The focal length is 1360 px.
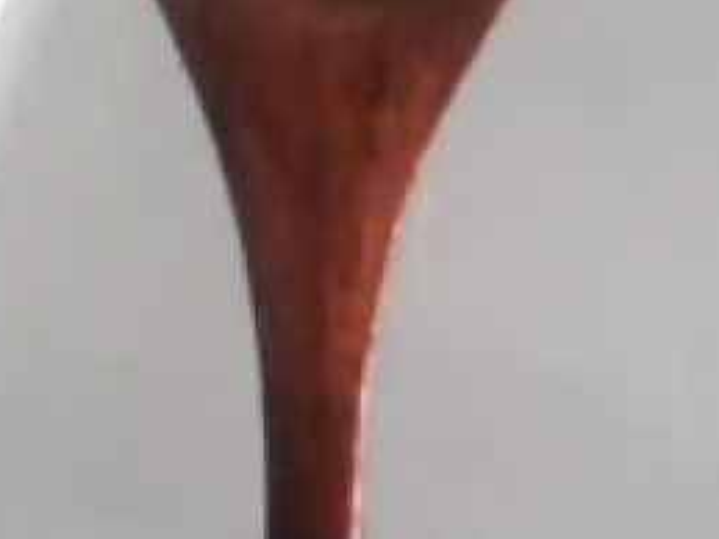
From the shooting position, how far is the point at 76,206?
17.1cm

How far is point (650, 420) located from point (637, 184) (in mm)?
31

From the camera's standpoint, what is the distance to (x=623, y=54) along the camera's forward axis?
0.174 meters

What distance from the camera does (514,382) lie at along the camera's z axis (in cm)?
17.9

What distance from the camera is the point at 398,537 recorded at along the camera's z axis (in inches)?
7.07

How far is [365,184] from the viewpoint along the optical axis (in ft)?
0.327

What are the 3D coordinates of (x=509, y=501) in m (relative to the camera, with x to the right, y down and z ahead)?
(0.020, 0.031, 0.180)

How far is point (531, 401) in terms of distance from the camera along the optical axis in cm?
17.9

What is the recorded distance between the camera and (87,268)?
0.564ft

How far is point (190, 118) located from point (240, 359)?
0.031 m

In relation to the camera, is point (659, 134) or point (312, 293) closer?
point (312, 293)

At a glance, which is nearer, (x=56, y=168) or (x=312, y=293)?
(x=312, y=293)

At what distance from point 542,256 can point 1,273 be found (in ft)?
0.226

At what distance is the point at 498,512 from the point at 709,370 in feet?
0.109

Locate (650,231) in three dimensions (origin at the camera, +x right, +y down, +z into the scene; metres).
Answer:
(0.037, -0.005, 0.178)

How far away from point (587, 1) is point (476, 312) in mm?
41

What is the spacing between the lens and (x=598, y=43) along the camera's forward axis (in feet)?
0.571

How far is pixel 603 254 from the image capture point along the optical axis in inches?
6.99

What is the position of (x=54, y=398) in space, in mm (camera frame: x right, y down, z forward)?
(-39, 17, 173)

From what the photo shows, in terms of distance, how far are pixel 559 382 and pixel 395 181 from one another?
8.5 cm
